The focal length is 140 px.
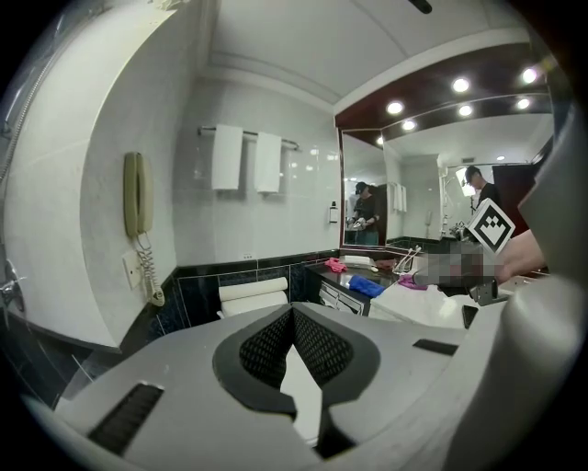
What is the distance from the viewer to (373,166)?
100.2cm

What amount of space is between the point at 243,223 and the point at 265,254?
0.231 meters

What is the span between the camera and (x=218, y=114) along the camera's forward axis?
23.99 inches

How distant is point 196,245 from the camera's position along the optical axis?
25.86 inches

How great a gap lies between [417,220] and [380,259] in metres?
0.838

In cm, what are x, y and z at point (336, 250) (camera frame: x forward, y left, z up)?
(113.8, -38.4, -14.3)

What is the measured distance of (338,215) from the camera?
110.0 cm

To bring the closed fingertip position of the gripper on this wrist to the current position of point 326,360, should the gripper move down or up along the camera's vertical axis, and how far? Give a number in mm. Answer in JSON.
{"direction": "down", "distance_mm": 21}

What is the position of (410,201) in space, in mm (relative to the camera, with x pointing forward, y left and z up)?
(1277, -1354, 364)

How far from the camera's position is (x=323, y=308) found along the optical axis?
3.79 inches

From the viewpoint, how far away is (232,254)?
0.756 meters

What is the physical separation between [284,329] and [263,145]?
83.3cm

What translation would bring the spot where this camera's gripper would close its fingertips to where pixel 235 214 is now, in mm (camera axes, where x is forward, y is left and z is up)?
(632, 319, 160)

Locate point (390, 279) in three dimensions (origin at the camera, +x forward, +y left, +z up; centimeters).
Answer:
(70.7, -59.7, -27.2)

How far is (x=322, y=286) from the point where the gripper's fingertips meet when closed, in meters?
0.794

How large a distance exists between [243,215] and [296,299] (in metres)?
0.714

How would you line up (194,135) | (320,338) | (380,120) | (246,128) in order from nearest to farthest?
(320,338) → (194,135) → (246,128) → (380,120)

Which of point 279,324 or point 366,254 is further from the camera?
point 366,254

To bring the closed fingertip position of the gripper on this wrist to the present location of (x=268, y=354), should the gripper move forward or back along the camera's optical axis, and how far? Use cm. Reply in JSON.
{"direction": "back", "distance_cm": 3.8}

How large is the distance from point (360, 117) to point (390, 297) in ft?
4.253

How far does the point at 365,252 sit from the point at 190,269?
1230 millimetres

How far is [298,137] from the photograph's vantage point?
0.868 metres

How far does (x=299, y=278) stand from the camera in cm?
98.6

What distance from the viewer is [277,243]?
882mm

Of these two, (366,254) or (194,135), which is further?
(366,254)

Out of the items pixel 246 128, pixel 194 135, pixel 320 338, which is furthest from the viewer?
pixel 246 128
